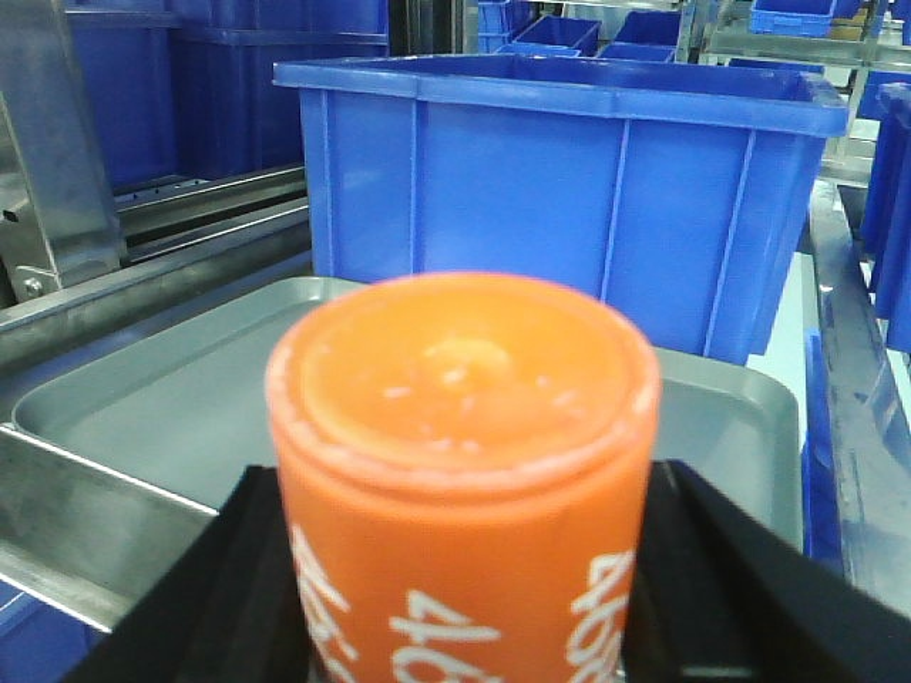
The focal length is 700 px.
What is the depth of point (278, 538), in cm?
9.4
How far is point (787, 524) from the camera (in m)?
0.312
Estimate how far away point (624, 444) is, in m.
0.076
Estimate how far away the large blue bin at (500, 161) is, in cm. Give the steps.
Actual size ≈ 33.3 cm
Opposite edges: (300, 118), (803, 226)
Apparent size = √((803 − 300)² + (226 − 118)²) = 514 px
Depth = focal length × actual size / apparent size = 700 × 33.3 / 514 = 45.4 cm
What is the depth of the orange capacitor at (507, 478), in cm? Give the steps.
Actual size ≈ 4.2 cm
Opposite edges: (279, 478), (648, 478)
Apparent size = 648 − 279 = 369 px
Depth = focal length × actual size / apparent size = 700 × 4.2 / 369 = 8.0 cm
